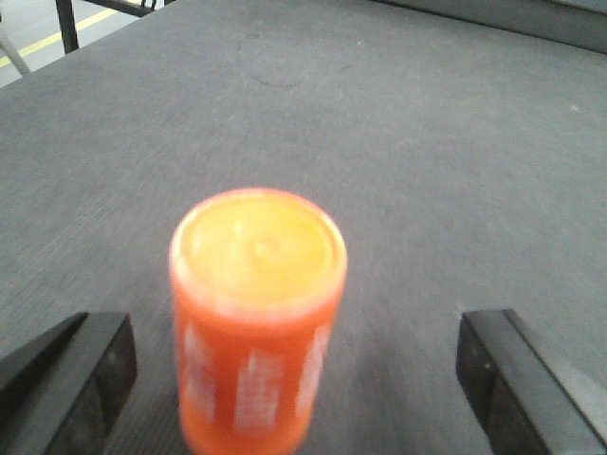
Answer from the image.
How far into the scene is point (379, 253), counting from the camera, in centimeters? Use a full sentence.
Point (379, 253) appears at a camera distance of 21.0 centimeters.

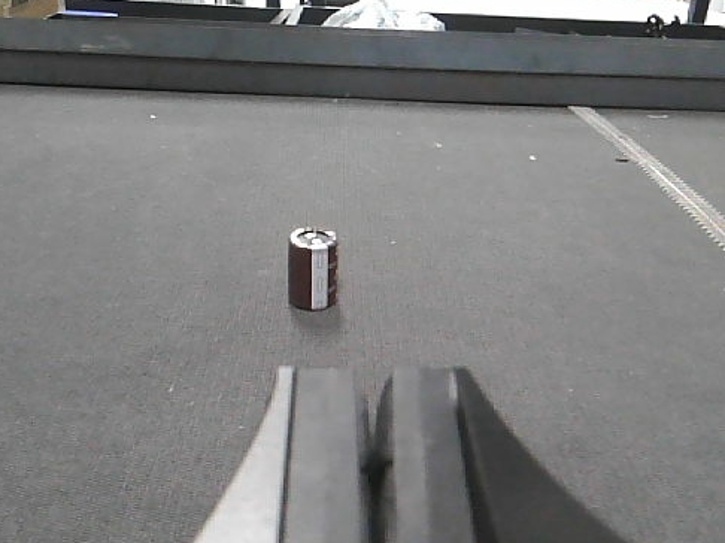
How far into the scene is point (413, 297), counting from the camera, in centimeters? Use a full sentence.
Point (413, 297) appears at a camera distance of 45.7 centimeters.

